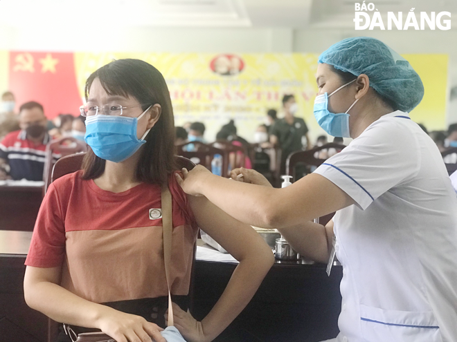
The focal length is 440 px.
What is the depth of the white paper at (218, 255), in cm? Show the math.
Endpoints: (195, 256), (238, 261)
Real size ~ 13.2 cm
Size in pixels = sqrt((238 - 195)**2 + (261 - 256)**2) = 43 px
Depth = focal length * real size / size in pixels = 440 * 13.2 / 43 = 135.1 cm
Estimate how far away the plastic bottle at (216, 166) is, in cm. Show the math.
Endpoints: (217, 153), (216, 174)
Real size ~ 20.1 cm
Size in pixels = sqrt((217 - 216)**2 + (174 - 153)**2) = 21 px
Depth = focal length * real size / size in pixels = 440 * 20.1 / 21 = 421.1 cm
